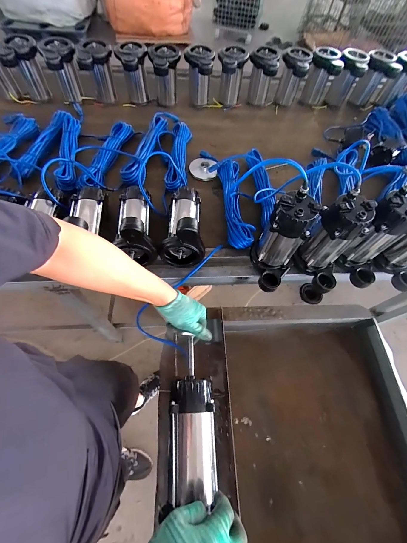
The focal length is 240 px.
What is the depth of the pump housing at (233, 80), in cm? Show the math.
Edge pixels: (233, 45), (233, 107)
Real size: about 26.2 cm
Size in pixels = 107 - 45 = 62 px
Depth = focal length * real size / size in pixels = 240 * 26.2 / 62 = 101.4 cm
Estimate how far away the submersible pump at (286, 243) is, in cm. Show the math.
Edge pixels: (308, 190), (258, 283)
Real size: about 26.9 cm
Size in pixels = sqrt((308 - 258)^2 + (283 - 190)^2) = 106 px
Depth = focal length * real size / size in pixels = 240 * 26.9 / 106 = 60.9 cm
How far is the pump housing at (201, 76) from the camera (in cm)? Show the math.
Edge pixels: (199, 44), (199, 107)
Real size: about 26.6 cm
Size in pixels = 107 - 44 = 63 px
Depth = focal length * real size / size in pixels = 240 * 26.6 / 63 = 101.3 cm
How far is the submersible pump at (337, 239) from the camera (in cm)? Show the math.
Edge pixels: (365, 198), (310, 289)
Real size: about 27.3 cm
Size in pixels = sqrt((365 - 310)^2 + (289 - 198)^2) = 106 px
Depth = focal length * real size / size in pixels = 240 * 27.3 / 106 = 61.8 cm
